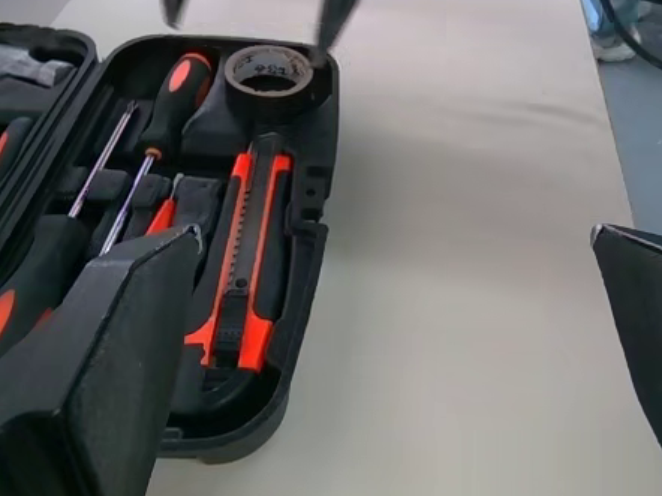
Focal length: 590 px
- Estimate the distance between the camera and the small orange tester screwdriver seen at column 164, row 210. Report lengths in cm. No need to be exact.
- 28 cm.
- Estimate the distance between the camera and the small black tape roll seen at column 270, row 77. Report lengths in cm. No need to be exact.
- 34 cm.
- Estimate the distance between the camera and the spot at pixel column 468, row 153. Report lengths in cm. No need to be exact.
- 33 cm.
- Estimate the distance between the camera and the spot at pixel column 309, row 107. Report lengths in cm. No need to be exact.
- 33 cm.
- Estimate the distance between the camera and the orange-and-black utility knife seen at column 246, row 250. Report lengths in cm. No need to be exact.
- 26 cm.
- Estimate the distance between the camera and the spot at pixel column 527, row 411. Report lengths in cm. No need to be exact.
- 24 cm.
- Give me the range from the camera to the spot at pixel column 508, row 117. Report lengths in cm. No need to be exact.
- 35 cm.
